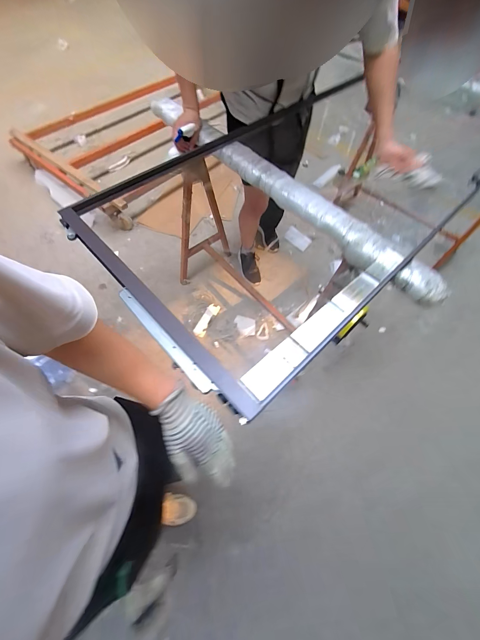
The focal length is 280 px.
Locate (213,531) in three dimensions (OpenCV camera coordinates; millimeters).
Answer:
(-104, 829, 1089)

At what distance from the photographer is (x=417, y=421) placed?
1287mm

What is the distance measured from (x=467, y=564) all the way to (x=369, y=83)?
5.844ft

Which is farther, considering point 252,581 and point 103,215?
point 103,215

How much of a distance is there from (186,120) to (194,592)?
174.0 centimetres

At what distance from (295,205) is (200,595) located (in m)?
1.454

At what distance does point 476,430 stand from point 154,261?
6.187 feet

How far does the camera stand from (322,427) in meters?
1.327

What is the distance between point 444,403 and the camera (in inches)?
51.06

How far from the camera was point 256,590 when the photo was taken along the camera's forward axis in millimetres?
1055

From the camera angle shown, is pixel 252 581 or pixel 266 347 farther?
pixel 266 347

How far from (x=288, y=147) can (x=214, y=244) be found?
61.6 cm

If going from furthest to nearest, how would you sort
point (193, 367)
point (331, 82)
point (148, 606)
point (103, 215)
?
point (103, 215) > point (331, 82) > point (193, 367) > point (148, 606)

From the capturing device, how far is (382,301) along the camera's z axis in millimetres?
1755

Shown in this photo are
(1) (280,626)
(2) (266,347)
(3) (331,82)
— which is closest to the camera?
(1) (280,626)

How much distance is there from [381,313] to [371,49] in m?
1.275

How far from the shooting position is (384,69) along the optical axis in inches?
32.29

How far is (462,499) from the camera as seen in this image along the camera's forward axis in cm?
116.6

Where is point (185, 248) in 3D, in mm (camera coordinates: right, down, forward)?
(-304, -398, 1539)

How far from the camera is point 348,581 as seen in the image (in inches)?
40.59

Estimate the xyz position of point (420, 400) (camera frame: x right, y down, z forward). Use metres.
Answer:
(0.868, 0.386, 1.333)

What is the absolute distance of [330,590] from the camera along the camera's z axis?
1.020 m
